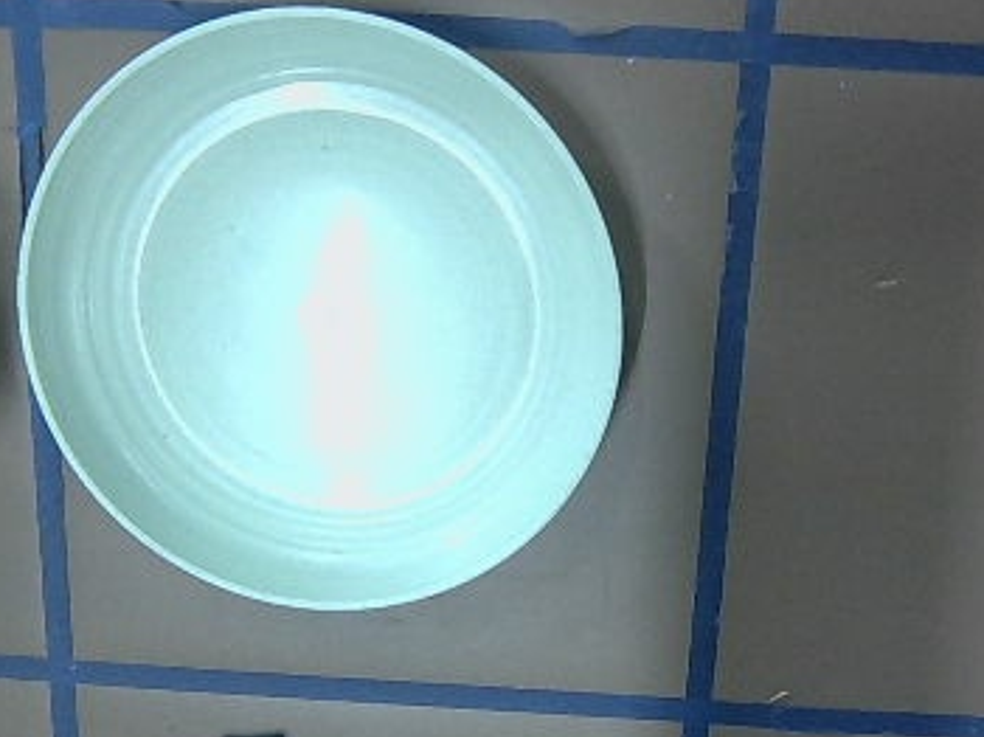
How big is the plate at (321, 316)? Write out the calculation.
Physical size ≈ 19.7 cm
Opposite edges: (21, 309), (619, 309)
Size in the image = 619 − 21 = 598 px
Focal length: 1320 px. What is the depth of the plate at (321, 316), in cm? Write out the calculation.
Distance from the camera = focal length × physical size ÷ size in the image = 1320 × 19.7 ÷ 598 = 43.5 cm
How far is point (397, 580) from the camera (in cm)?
46.1
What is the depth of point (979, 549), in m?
0.470
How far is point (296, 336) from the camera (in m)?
0.452
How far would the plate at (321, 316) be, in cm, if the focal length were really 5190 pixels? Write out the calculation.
Distance from the camera = focal length × physical size ÷ size in the image = 5190 × 19.7 ÷ 598 = 171.0 cm
